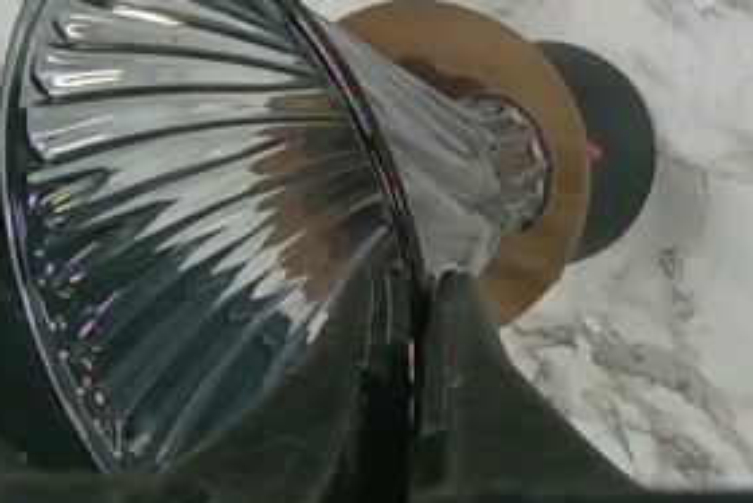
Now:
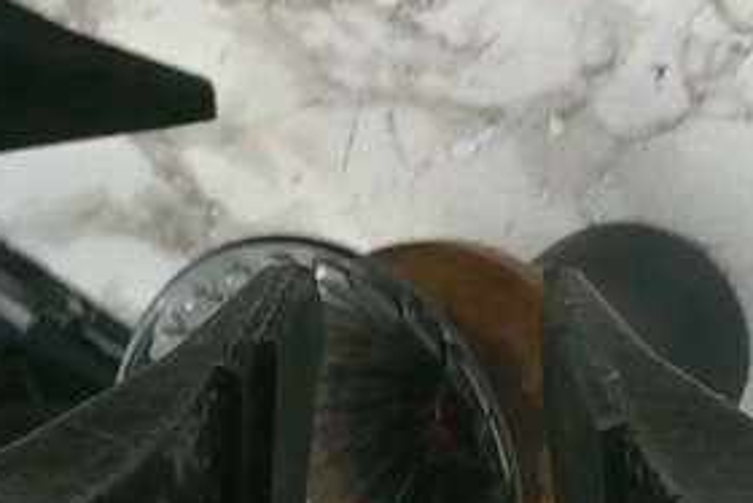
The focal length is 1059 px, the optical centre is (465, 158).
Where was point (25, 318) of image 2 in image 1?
out of view
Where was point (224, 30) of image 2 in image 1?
out of view
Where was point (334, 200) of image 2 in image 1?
out of view
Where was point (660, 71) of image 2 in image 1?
out of view
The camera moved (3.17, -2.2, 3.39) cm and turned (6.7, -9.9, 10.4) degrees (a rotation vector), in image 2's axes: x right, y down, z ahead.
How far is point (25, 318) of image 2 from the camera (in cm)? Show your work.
In image 1: out of view, so can't triangulate
Depth ≈ 56.5 cm
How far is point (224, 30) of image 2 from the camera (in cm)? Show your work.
In image 1: out of view, so can't triangulate
Depth ≈ 49.6 cm
